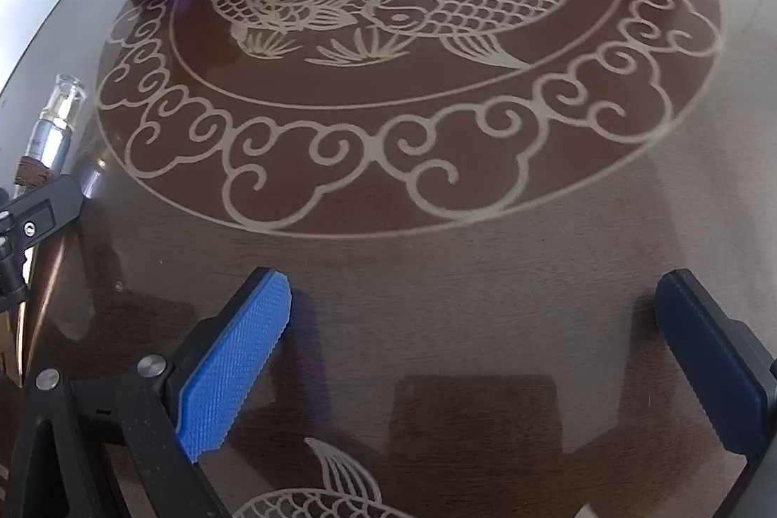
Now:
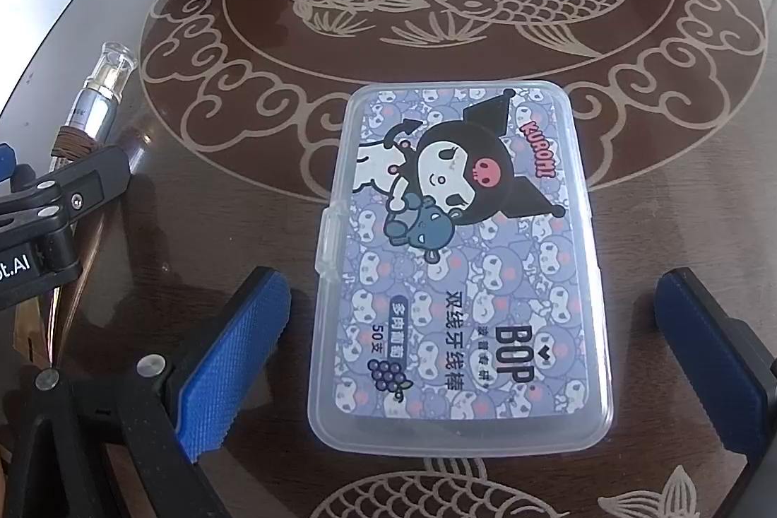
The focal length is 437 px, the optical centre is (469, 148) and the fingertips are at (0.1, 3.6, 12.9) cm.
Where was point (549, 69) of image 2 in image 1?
[469, 84]
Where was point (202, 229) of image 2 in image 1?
[141, 251]
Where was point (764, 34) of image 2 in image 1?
[721, 32]
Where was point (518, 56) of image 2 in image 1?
[438, 71]
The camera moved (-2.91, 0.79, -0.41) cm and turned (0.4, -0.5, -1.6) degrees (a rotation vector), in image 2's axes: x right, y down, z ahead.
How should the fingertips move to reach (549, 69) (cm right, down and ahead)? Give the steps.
Same point in image 1: (469, 84)
Lens distortion: small
Without the rotation = (469, 84) rotated by (-0.4, 0.5, 1.6) degrees = (475, 87)
Shift in x = 475 − 549 = -74 px
Pixels from centre = 475 − 469 = 6 px
Depth = (focal length × move right − pixels from centre × move ahead) ÷ shift = (437 × (-2.91) − 6 × (-0.41)) ÷ (-74) = (-1271.67 − (-2.46)) ÷ (-74) = -1269.21 ÷ (-74) = 17.2 cm
Right of the camera = (x − centre x) × depth ÷ focal length = (549 − 469) × 17.2 ÷ 437 = 3.1 cm
Down from the camera = (y − centre y) × depth ÷ focal length = (69 − 148) × 17.2 ÷ 437 = -3.1 cm
From the fingertips = (right, down, depth) − fingertips = (3.1, -3.1, 17.2) − (0.1, 3.6, 12.9) = (3.0, -6.7, 4.3) cm
Between the fingers? no
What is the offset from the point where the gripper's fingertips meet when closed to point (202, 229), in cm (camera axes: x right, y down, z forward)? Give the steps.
Same point in image 1: (141, 251)
Lens distortion: too large to triangulate
Depth by eye ≈ 12.8 cm
Right of the camera ≈ -9.2 cm
Down from the camera ≈ 2.8 cm
From the fingertips = (right, down, depth) − fingertips = (-9.2, 2.8, 12.8) − (0.1, 3.6, 12.9) = (-9.3, -0.8, -0.1) cm
Between the fingers? no
